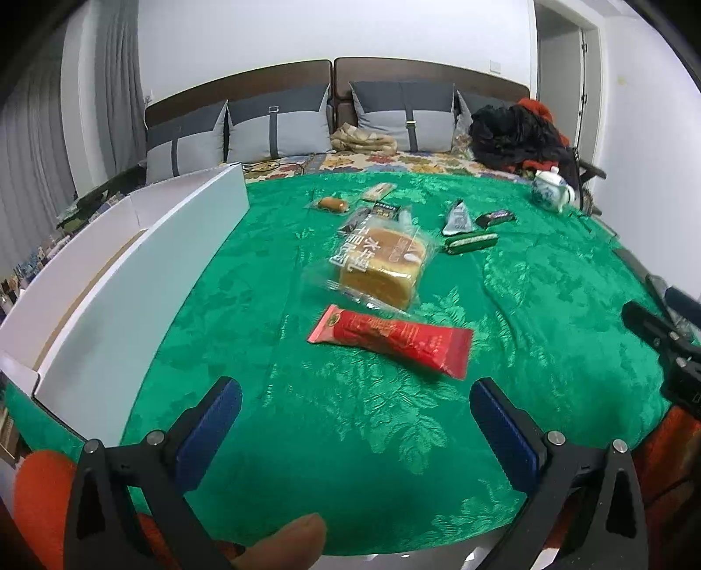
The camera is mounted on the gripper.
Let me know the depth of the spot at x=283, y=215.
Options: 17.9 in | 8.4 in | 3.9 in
17.9 in
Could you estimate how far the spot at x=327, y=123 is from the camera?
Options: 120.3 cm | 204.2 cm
120.3 cm
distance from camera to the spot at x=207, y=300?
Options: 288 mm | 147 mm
288 mm
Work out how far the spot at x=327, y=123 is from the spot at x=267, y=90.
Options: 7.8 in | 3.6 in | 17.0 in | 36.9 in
17.0 in
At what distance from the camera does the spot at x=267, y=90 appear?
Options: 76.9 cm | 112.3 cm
112.3 cm
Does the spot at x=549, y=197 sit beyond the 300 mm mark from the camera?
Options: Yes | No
Yes
